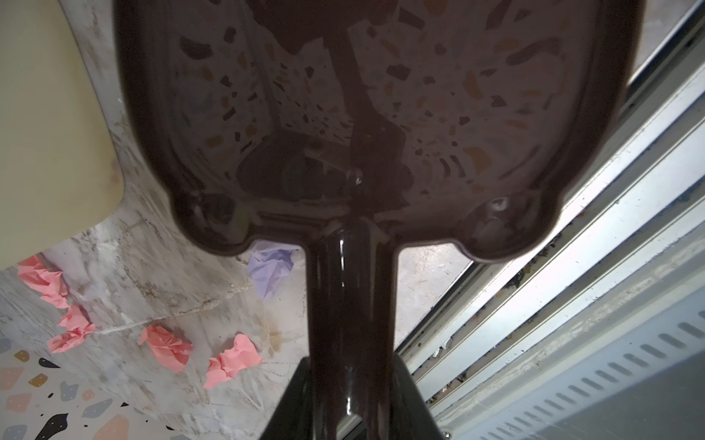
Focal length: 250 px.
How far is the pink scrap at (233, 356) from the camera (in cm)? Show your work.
True span ≈ 6.2 cm
Endpoints: (206, 372), (254, 345)
Span in the image = √((254 − 206)² + (372 − 345)²) = 55 px
Depth = focal length × true span ÷ span in the image = 250 × 6.2 ÷ 55 = 28.2 cm
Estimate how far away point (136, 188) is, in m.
0.207
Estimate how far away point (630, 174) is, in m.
0.125
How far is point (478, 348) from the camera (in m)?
0.196
